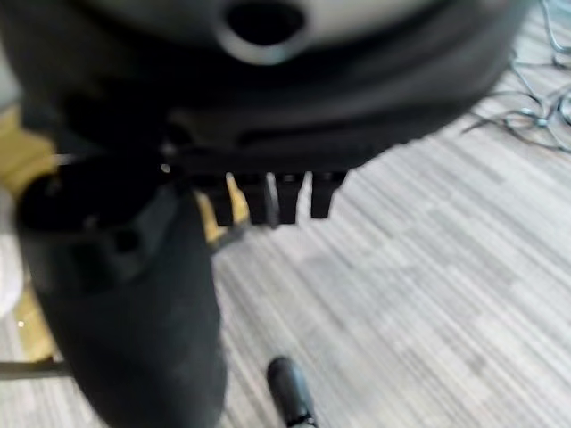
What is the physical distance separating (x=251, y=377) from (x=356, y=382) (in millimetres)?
200

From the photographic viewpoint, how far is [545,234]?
576 mm

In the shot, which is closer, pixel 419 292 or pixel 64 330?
pixel 64 330

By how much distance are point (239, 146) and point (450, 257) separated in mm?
642

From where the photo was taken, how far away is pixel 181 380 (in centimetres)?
8.5

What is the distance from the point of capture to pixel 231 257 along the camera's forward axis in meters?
0.64

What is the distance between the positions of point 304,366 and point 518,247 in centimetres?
51.4

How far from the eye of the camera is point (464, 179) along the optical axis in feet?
2.12

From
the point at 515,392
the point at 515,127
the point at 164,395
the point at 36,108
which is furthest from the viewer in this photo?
the point at 515,127

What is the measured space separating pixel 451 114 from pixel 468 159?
29.67 inches

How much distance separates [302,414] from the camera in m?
0.47

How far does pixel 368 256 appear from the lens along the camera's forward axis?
601 millimetres

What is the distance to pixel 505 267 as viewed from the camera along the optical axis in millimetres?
560

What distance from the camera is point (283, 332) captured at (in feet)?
1.82

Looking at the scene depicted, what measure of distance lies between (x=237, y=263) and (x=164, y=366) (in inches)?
22.08

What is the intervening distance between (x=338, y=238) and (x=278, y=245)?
141 millimetres

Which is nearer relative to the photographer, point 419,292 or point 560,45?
point 419,292

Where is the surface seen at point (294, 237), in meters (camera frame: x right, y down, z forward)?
(0.023, 0.036, 0.643)

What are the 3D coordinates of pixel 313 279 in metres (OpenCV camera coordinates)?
(0.063, 0.126, 0.593)

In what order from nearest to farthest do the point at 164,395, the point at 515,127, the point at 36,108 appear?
the point at 36,108
the point at 164,395
the point at 515,127

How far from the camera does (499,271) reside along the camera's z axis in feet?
1.83

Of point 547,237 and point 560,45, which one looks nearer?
point 547,237

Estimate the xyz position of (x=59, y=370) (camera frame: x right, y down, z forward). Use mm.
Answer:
(-425, 279, 502)
